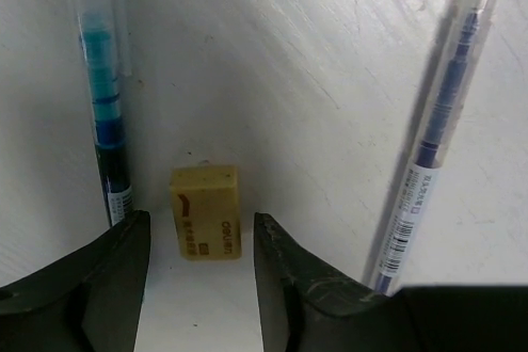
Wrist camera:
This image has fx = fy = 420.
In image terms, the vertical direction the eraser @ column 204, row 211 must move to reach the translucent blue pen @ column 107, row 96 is up.
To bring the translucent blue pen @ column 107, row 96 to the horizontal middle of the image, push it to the right.
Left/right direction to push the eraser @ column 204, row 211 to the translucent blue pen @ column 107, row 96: left.
